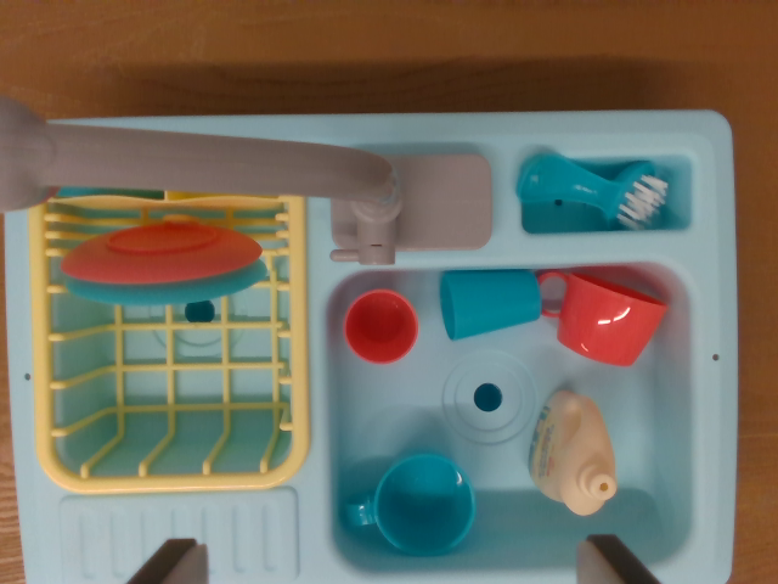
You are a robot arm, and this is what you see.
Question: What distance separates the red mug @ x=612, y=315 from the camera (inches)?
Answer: 16.3 inches

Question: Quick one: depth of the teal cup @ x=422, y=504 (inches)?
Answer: 18.0 inches

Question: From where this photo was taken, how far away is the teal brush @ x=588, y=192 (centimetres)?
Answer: 40.7 centimetres

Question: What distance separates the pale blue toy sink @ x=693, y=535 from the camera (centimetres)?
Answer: 41.1 centimetres

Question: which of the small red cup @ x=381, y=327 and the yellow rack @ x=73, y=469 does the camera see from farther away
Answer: the small red cup

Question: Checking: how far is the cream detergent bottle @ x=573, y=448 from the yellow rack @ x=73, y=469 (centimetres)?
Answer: 26.2 centimetres

